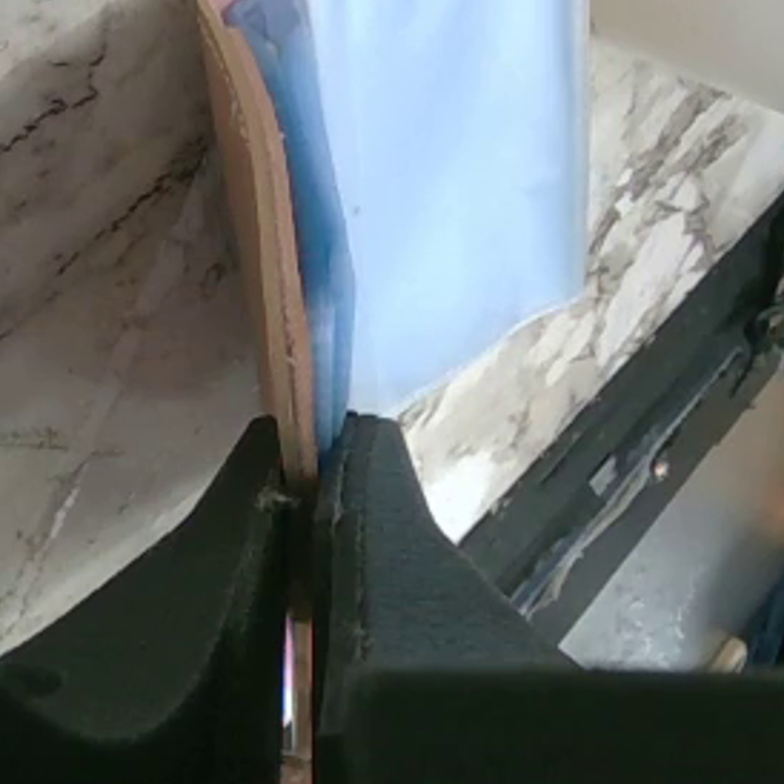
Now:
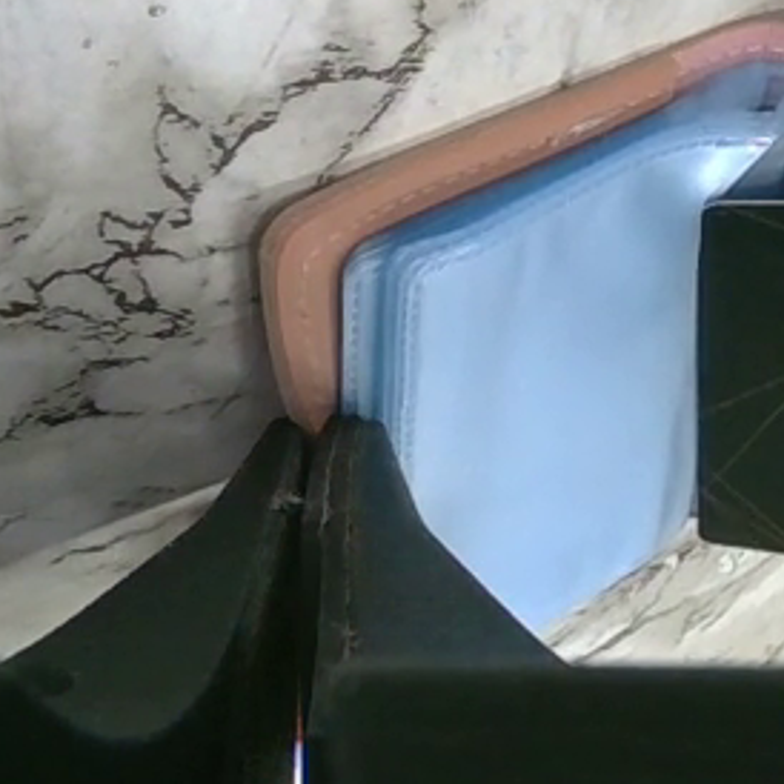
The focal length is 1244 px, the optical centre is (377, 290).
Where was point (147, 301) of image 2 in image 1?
out of view
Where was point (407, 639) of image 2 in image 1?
on the gripper
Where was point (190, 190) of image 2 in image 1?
out of view
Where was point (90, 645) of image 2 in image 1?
on the gripper
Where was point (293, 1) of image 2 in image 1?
out of view
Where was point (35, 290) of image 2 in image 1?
out of view
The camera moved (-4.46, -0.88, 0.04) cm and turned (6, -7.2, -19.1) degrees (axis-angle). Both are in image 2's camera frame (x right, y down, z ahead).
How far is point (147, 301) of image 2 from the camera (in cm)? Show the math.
In image 1: out of view, so can't triangulate
Depth ≈ 12.5 cm
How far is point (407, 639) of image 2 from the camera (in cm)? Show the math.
In image 1: it moves with the camera, so can't triangulate
Depth ≈ 8.2 cm
